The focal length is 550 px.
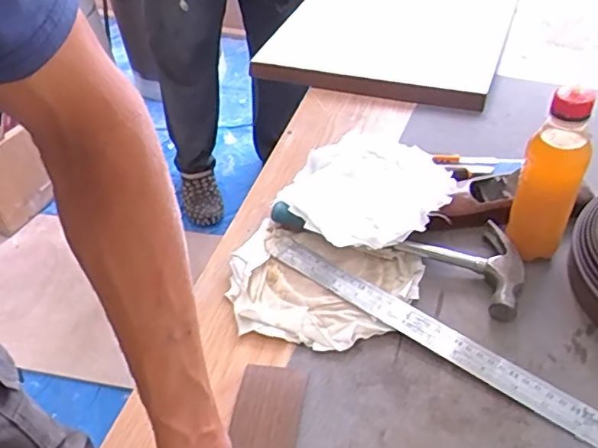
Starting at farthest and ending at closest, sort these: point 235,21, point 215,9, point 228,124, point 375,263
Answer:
point 235,21, point 228,124, point 215,9, point 375,263

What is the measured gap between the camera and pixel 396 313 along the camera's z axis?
1.655 ft

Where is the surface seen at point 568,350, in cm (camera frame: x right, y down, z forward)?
(23.5, 11.0, 48.1)

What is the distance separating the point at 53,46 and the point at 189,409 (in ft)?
0.78

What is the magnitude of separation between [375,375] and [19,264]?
1.25 m

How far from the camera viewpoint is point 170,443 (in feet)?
1.18

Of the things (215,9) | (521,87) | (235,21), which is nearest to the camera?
(521,87)

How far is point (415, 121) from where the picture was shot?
0.77 metres

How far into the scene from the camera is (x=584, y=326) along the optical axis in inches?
19.80

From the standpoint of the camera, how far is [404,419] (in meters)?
0.45

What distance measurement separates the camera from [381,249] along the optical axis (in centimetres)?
55.1

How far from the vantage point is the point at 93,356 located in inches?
47.65

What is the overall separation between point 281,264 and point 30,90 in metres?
0.33

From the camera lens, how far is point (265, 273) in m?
0.55

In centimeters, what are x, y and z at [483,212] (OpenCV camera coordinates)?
(19.4, -1.2, 57.9)

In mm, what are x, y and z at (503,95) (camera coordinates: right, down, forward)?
(301, -188, 811)

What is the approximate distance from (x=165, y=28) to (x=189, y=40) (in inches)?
2.20

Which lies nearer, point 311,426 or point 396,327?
point 311,426

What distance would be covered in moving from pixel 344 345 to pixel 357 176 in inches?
8.82

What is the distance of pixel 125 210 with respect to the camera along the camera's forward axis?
0.32 metres

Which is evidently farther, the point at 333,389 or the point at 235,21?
the point at 235,21

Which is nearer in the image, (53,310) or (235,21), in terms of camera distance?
(53,310)

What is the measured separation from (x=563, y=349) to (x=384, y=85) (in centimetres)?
44.2
